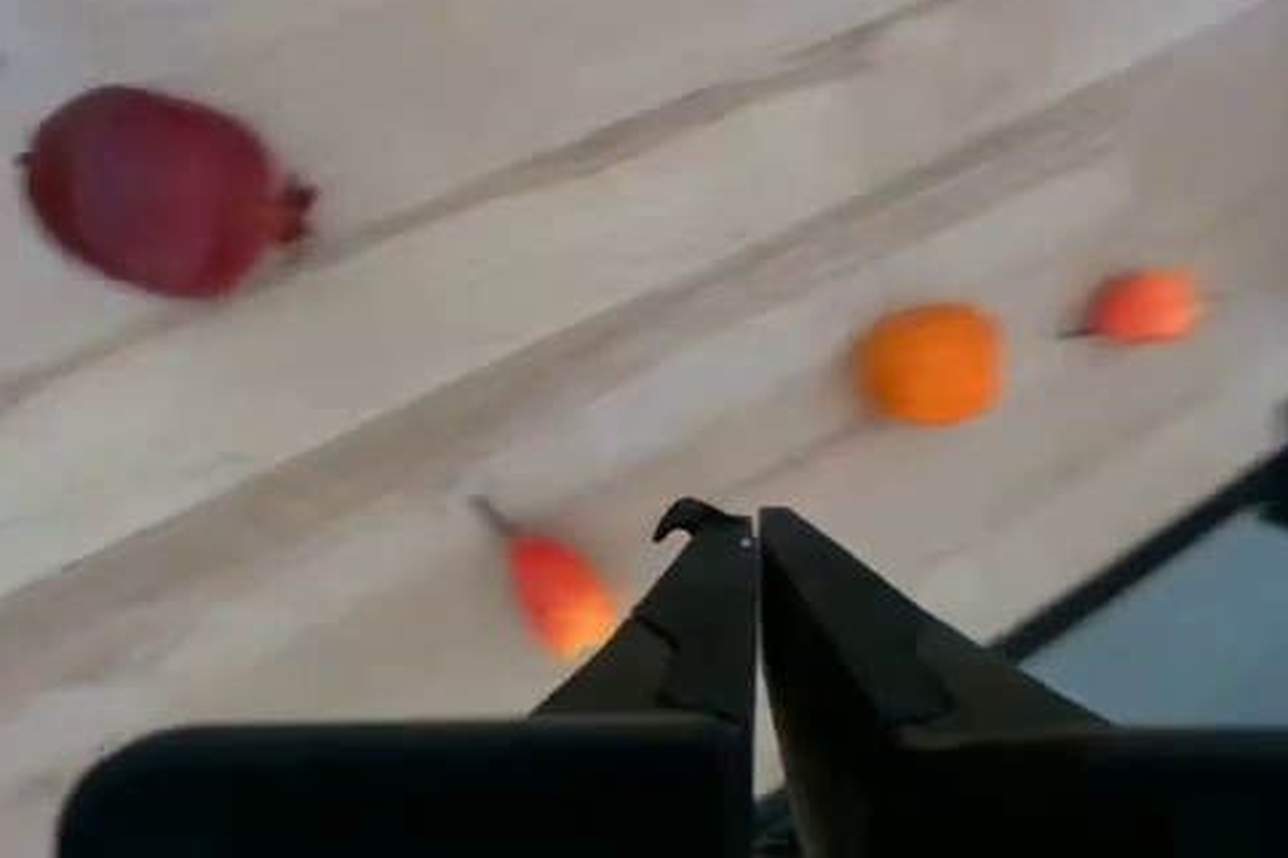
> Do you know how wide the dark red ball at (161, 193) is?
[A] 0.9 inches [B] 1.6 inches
B
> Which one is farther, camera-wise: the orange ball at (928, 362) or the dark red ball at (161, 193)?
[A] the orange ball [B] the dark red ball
A
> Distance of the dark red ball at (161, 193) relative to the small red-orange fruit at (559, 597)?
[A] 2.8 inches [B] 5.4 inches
B
